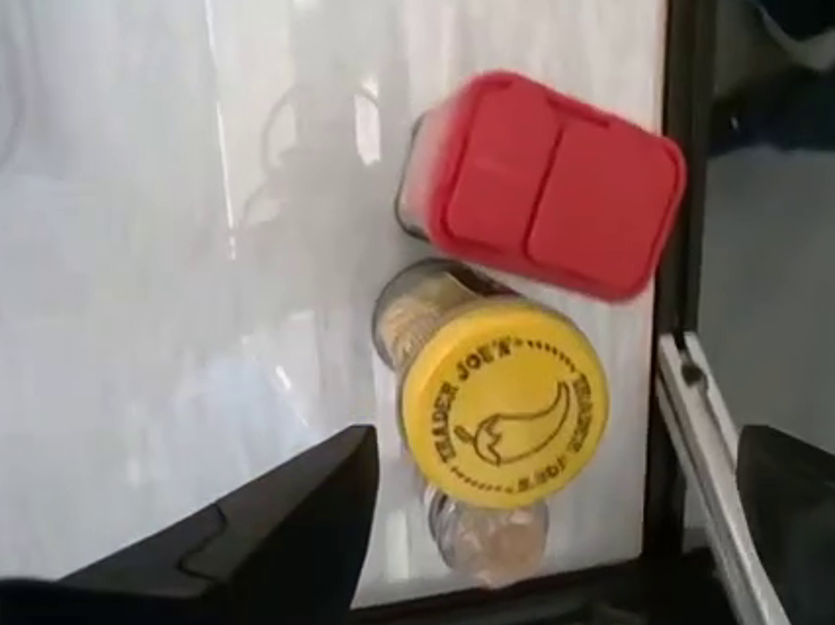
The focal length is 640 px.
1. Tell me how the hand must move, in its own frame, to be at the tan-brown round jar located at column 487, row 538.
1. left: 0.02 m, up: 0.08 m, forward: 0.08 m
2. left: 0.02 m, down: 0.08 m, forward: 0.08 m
2.
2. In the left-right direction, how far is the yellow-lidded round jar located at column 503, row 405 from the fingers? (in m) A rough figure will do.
left: 0.01 m
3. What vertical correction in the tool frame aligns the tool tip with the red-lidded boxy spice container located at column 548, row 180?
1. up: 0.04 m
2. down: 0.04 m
1.
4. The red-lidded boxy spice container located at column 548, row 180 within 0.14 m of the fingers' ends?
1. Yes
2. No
1.
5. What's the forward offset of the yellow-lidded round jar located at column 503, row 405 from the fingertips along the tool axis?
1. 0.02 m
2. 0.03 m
2.
